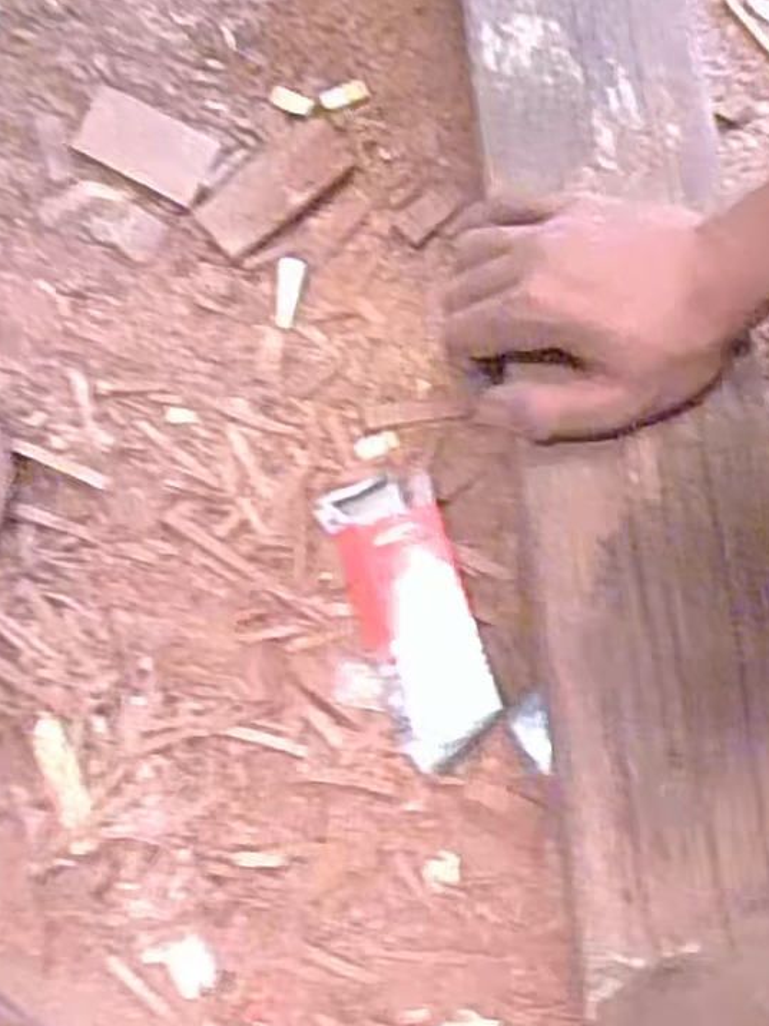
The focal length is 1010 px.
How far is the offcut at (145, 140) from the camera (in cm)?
52.0
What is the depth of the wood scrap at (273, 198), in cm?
53.0
